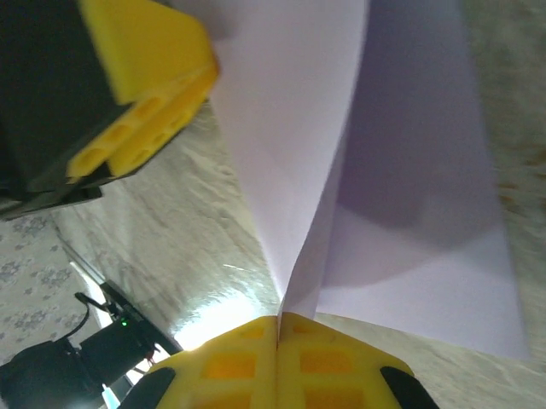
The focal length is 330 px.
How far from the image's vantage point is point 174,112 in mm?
130

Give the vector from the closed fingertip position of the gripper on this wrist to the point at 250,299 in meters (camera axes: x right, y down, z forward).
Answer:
(-0.015, 0.020, 0.100)

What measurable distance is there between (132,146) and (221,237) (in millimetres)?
74

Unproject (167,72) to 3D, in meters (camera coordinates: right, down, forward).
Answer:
(-0.032, -0.039, 0.099)

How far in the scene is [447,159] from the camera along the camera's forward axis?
8.7cm

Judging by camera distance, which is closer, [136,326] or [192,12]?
[192,12]

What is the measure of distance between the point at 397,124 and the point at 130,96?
74mm

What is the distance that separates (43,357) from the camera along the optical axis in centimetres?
34.4

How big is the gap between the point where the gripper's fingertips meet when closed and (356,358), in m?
0.031

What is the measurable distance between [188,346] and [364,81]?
0.308 metres

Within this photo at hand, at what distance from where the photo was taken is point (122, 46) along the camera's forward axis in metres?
0.090

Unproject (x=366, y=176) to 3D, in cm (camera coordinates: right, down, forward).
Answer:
(2.9, -0.9, 10.6)

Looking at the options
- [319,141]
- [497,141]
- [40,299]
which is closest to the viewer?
[497,141]

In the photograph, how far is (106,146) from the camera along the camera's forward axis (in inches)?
4.14

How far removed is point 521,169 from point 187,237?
184mm

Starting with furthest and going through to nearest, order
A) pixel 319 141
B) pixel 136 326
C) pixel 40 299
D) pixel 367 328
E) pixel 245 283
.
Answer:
pixel 40 299 > pixel 136 326 > pixel 245 283 > pixel 367 328 > pixel 319 141

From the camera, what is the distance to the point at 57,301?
62.7 cm

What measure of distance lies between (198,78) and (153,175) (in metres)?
0.108

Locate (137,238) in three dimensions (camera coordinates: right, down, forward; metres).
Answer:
(-0.120, 0.029, 0.291)

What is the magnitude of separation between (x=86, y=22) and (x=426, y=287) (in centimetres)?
12.5

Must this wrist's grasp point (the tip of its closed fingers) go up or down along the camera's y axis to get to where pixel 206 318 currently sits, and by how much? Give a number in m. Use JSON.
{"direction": "down", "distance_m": 0.052}

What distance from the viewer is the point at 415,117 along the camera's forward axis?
0.288 feet

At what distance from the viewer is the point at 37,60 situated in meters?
0.087

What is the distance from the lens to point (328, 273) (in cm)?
13.7

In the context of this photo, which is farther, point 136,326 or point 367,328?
point 136,326

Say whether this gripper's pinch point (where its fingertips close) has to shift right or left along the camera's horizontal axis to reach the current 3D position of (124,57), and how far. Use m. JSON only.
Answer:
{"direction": "left", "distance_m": 0.042}
